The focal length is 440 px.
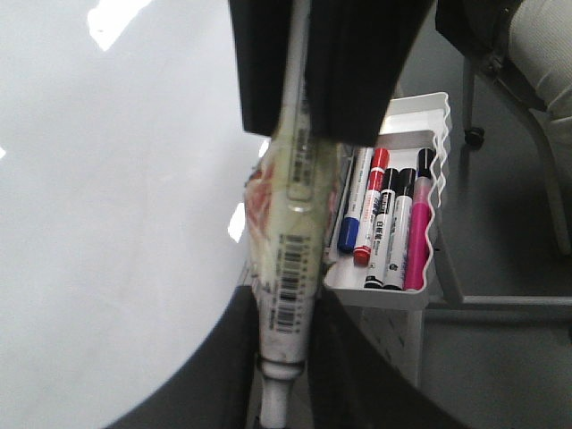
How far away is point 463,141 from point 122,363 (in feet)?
4.54

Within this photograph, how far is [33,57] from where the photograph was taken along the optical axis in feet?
0.75

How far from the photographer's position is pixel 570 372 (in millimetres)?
853

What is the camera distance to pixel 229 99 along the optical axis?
0.27m

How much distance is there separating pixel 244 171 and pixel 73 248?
0.313ft

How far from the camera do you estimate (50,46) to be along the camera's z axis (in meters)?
0.24

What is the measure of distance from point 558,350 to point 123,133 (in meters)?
0.97

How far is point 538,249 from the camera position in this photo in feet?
3.49

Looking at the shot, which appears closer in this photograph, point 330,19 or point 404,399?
point 404,399

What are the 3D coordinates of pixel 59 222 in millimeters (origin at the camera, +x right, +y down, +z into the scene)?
(-98, 11, 192)

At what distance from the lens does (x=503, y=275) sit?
1.05 metres

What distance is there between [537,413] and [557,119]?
0.55m

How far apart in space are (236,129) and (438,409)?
0.21 metres

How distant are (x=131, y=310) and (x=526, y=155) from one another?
131.7 cm

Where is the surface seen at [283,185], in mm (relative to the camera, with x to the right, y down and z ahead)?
(-1, -3, 100)

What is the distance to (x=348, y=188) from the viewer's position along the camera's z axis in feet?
1.40

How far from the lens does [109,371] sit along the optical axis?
6.74 inches

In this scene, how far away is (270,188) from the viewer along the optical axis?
0.335 feet

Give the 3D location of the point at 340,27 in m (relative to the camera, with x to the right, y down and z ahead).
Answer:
(0.011, -0.035, 0.091)

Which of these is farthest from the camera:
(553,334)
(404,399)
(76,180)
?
(553,334)

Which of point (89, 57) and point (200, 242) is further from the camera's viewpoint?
point (89, 57)

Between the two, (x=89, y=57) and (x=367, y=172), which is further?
(x=367, y=172)

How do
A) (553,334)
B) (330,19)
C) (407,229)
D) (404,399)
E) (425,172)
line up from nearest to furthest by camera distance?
(404,399) → (330,19) → (407,229) → (425,172) → (553,334)
